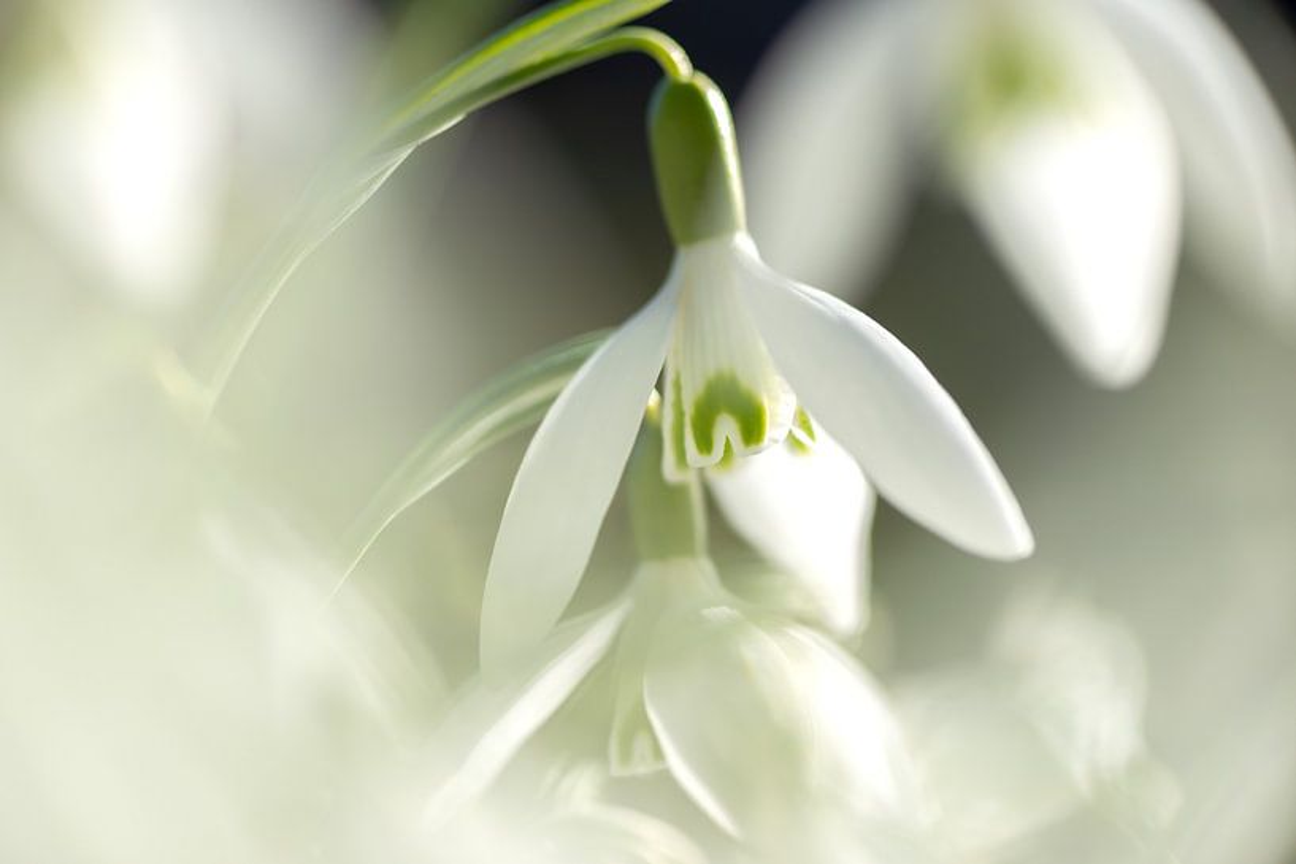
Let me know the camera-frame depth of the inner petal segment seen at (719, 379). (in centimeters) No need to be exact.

12 cm from the camera.

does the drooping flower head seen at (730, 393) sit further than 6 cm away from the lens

Yes.

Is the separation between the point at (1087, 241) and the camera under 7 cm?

No.

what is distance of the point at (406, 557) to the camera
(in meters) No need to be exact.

The camera is 0.16 m from the point at (406, 557).

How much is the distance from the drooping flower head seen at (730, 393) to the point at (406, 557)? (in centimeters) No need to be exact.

About 4 cm apart.

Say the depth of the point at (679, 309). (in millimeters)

About 120 mm from the camera.

